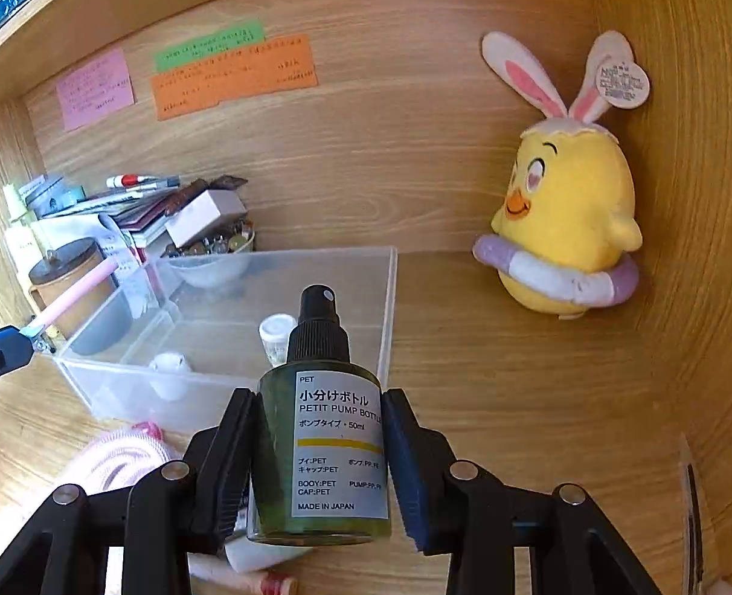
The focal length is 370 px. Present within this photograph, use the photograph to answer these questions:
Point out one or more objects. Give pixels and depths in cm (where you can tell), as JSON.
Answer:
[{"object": "dark green pump bottle", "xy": [323, 440], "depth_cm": 8.8}, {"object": "bin", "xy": [383, 295]}]

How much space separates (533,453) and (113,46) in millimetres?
611

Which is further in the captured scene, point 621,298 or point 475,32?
point 475,32

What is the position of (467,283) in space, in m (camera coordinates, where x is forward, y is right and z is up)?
(0.391, 0.109, 0.016)

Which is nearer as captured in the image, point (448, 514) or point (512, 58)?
point (448, 514)

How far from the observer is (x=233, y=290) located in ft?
1.167

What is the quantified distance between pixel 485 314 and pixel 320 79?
294 millimetres

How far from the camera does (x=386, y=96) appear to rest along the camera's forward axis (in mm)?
356

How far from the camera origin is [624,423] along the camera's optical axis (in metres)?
0.222

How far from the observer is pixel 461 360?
0.979ft

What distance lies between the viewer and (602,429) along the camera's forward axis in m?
0.223

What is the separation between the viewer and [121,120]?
1.242 feet

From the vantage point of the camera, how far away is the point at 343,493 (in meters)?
0.080

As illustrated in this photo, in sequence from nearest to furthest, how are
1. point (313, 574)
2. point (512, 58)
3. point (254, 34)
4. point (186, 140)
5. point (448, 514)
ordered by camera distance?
point (448, 514)
point (313, 574)
point (512, 58)
point (254, 34)
point (186, 140)

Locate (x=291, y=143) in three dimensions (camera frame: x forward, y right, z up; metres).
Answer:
(0.394, -0.080, 0.176)

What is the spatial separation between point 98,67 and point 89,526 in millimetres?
538

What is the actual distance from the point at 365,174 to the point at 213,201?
17.0cm

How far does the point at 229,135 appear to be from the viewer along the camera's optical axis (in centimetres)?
39.2
